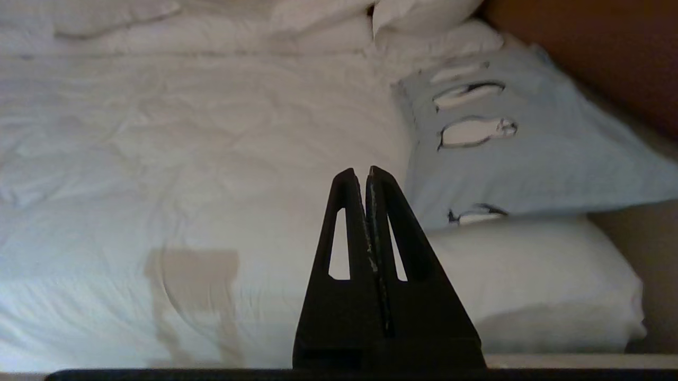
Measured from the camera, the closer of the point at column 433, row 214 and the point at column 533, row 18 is the point at column 433, row 214.
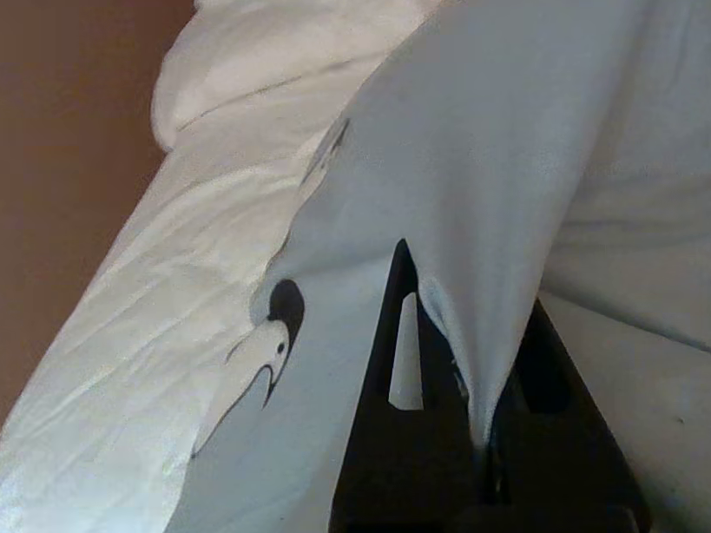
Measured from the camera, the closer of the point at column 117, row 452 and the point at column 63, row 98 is the point at column 117, row 452.
